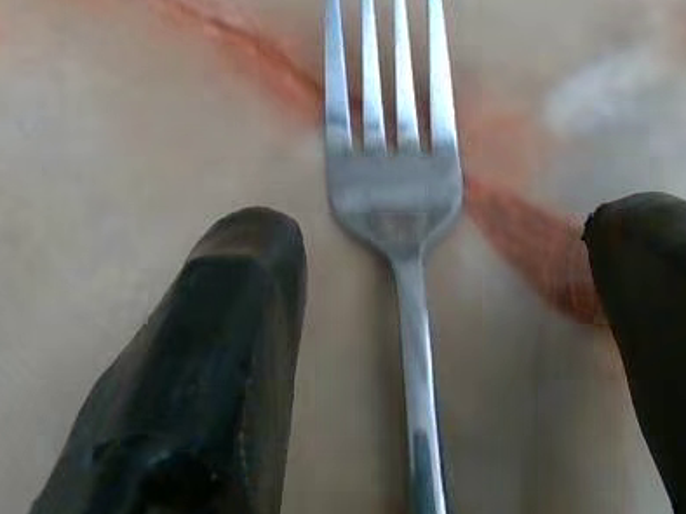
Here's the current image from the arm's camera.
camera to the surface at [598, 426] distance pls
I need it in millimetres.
97 millimetres.
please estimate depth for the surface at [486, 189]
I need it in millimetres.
112 millimetres.
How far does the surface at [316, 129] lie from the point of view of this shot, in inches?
4.6 inches.
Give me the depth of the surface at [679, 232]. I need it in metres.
0.084 metres.
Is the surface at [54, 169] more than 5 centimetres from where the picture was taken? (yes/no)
Yes.
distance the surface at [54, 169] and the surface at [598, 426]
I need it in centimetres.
9.1 centimetres.
